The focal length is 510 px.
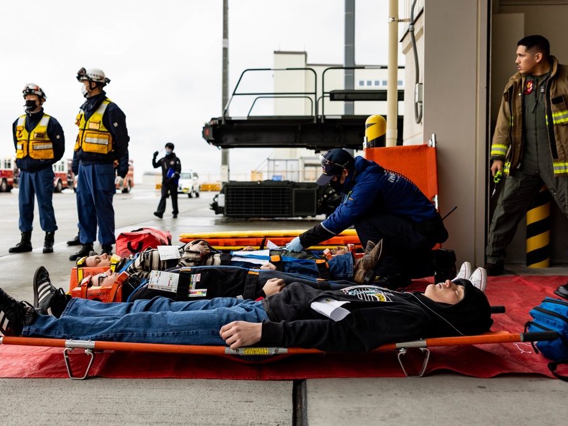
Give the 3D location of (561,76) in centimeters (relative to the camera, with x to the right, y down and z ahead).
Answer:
(253, -124, 467)

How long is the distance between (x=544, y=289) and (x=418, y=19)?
333 centimetres

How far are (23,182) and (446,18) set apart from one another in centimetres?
555

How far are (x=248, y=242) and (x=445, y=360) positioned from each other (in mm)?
3062

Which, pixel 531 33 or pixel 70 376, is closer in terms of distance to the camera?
pixel 70 376

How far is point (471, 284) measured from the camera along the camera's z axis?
258cm

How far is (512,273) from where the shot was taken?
5062 mm

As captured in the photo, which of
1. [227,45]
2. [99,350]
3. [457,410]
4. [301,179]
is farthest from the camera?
[301,179]

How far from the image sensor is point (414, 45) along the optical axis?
5484 mm

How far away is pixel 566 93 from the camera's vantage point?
4.62 meters

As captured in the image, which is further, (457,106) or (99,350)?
(457,106)

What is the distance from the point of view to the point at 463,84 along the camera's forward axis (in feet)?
17.1

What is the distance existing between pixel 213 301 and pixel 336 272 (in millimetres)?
1508

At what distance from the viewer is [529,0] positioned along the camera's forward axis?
5697 millimetres

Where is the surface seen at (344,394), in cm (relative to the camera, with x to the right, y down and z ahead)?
(26, 79, 223)

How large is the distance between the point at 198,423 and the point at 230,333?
44 centimetres

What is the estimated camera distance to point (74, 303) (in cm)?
279

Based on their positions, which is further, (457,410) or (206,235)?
(206,235)

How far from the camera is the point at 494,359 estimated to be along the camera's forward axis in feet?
8.54

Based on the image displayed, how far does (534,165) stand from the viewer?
477cm

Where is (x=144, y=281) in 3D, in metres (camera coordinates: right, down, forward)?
(-0.89, 0.44, 3.24)

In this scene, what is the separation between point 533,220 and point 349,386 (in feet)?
13.2

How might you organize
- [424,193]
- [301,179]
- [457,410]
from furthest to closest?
[301,179]
[424,193]
[457,410]
